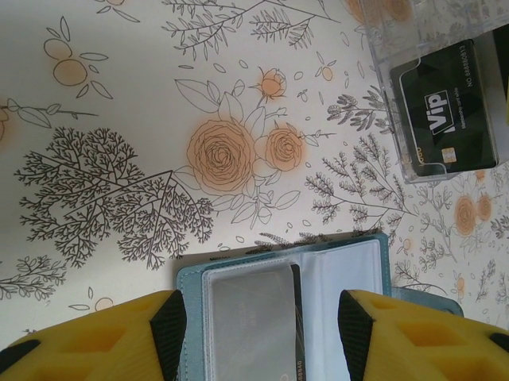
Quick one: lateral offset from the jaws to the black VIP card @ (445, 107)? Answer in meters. 0.138 m to the right, more or less.
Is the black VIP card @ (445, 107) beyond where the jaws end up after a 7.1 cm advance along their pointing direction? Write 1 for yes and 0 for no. 1
